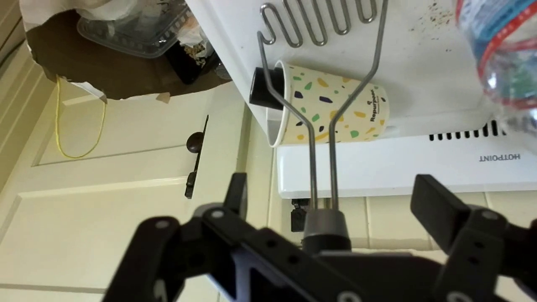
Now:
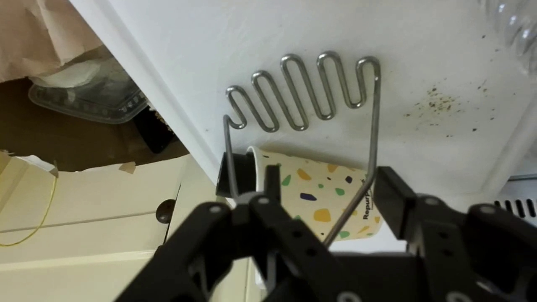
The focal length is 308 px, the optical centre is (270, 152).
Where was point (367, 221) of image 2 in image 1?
[373, 123]
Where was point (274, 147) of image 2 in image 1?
[298, 62]
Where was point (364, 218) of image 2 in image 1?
[371, 120]
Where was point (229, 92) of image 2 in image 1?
[262, 9]
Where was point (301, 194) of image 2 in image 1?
[320, 97]
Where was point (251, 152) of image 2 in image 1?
[278, 67]
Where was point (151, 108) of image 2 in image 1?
[181, 42]
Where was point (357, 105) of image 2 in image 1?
[369, 20]
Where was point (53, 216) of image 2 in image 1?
[94, 149]
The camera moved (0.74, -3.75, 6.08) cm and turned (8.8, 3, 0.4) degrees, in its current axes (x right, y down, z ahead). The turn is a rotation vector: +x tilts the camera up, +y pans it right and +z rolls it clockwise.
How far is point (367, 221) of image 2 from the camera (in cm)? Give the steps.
Match in image 1: (373, 123)
Lens distortion: small
With the camera's turn undone = (373, 123) rotated by (-8.8, -3, -0.4) degrees = (355, 170)
Shift in y = 170 − 221 = -51 px
Pixels from centre = 170 − 152 = 18 px
Depth = (focal length × move down − pixels from centre × move ahead) ÷ shift = (308 × (-3.75) − 18 × 6.08) ÷ (-51) = (-1155 − 109.44) ÷ (-51) = -1264.44 ÷ (-51) = 24.8 cm
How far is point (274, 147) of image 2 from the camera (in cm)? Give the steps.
Match in image 1: (298, 62)
Lens distortion: small
With the camera's turn undone = (298, 62) rotated by (-8.8, -3, -0.4) degrees = (281, 112)
Shift in y = 112 − 147 = -35 px
Pixels from centre = 112 − 152 = -40 px
Depth = (focal length × move down − pixels from centre × move ahead) ÷ shift = (308 × (-3.75) − (-40) × 6.08) ÷ (-35) = (-1155 − (-243.2)) ÷ (-35) = -911.8 ÷ (-35) = 26.1 cm
